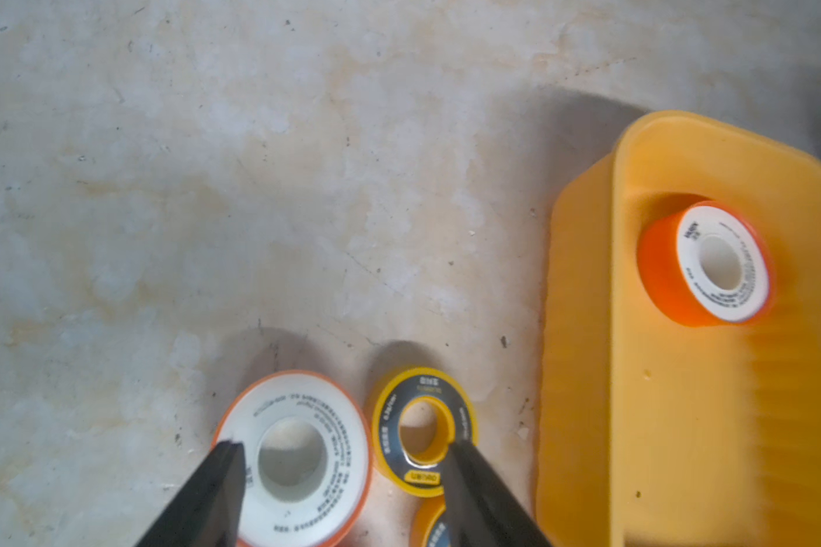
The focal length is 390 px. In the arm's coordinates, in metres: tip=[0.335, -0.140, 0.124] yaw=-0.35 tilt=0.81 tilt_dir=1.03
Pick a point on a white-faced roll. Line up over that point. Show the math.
White-faced roll: at (296, 421)
Going straight down, the gripper lands at: (316, 419)
Gap right in the image ~ -0.008 m
Gap up in the image ~ -0.003 m
Image right, in the arm's axes = (cos(yaw), sin(yaw)) = (cos(-0.35), sin(-0.35)) = (0.939, -0.343)
Image up, in the arm's axes = (-sin(yaw), cos(yaw)) = (0.343, 0.939)
Move = gap right * image right + gap up * image up = -0.008 * (0.939, -0.343) + (-0.003) * (0.343, 0.939) = (-0.009, 0.000) m
Goal = tip + move = (0.335, -0.140) + (-0.009, 0.000) = (0.326, -0.140) m
Length of the move = sqrt((-0.009)**2 + 0.000**2) = 0.009 m
Lined up to begin with (within 0.02 m)? 0.009 < 0.02, so yes
